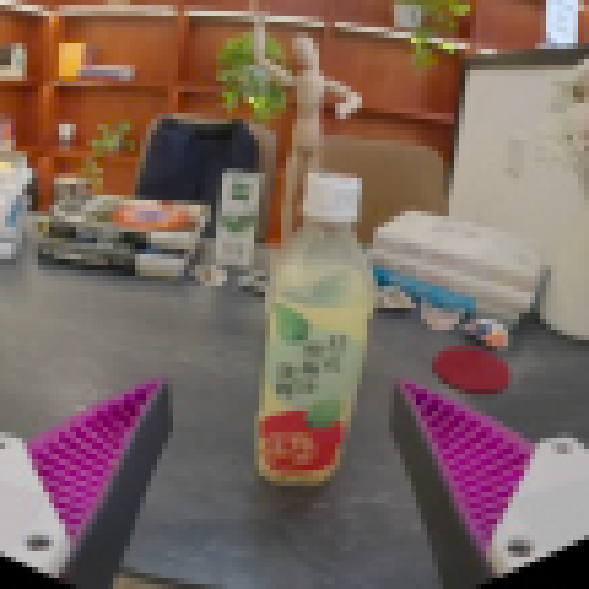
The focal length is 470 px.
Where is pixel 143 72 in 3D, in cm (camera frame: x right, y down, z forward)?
(-90.6, -128.4, 247.3)

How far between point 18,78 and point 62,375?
266.6 centimetres

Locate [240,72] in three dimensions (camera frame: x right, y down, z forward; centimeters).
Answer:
(-26.3, -106.8, 210.7)

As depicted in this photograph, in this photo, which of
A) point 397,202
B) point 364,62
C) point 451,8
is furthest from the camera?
point 364,62

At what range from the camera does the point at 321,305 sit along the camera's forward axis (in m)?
0.255

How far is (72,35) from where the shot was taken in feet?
7.739

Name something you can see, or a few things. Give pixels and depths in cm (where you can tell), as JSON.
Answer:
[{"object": "clear plastic bottle", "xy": [316, 343]}, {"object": "glass", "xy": [235, 229]}, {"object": "white box", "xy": [462, 262], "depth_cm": 59.3}, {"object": "chair", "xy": [202, 154], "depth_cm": 122.7}]

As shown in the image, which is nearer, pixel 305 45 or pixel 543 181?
pixel 305 45

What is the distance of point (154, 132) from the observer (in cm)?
121.6

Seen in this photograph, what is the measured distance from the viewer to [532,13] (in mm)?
2179

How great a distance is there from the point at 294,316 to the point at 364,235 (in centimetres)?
105.8

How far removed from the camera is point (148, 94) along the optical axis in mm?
2554

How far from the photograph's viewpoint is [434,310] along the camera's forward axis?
60.7 cm

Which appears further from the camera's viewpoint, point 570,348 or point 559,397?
point 570,348

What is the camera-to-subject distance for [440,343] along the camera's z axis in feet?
1.770

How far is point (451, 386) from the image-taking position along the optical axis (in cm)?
45.8

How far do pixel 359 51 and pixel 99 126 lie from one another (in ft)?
5.428

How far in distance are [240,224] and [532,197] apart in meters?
0.704
